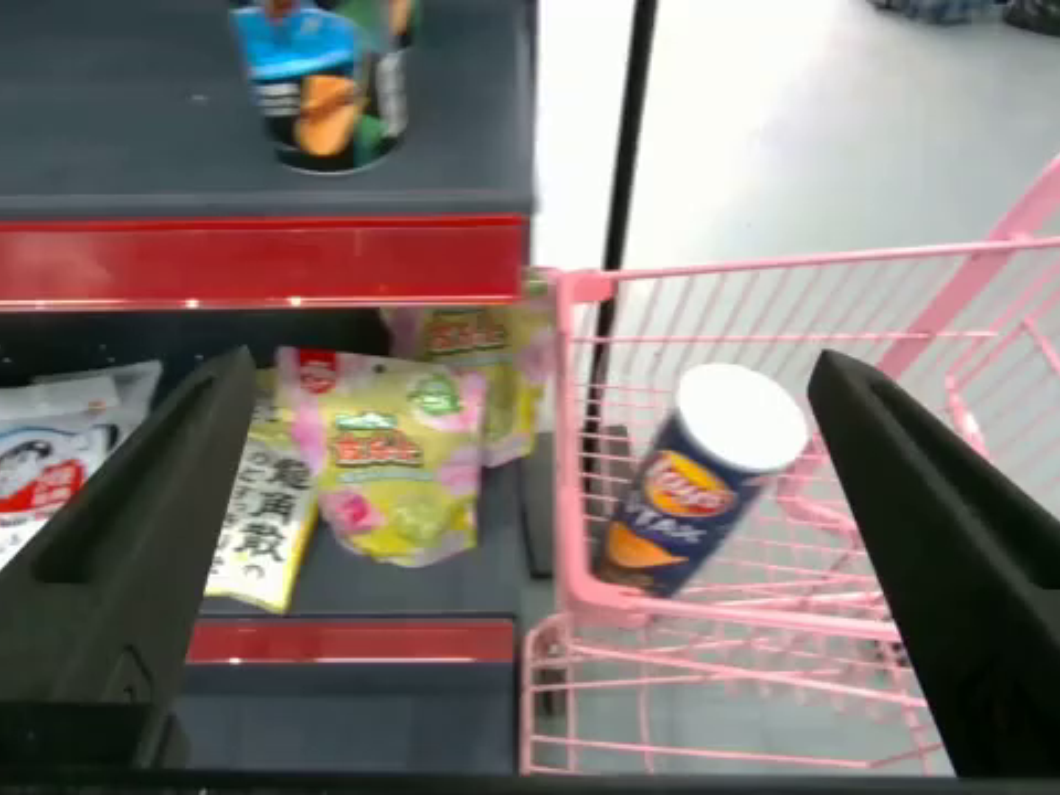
What's the minimum gripper opening that fits around the can lid in centimeters?
7.0

camera to the can lid distance pls
(Unit: centimeters)
39.6

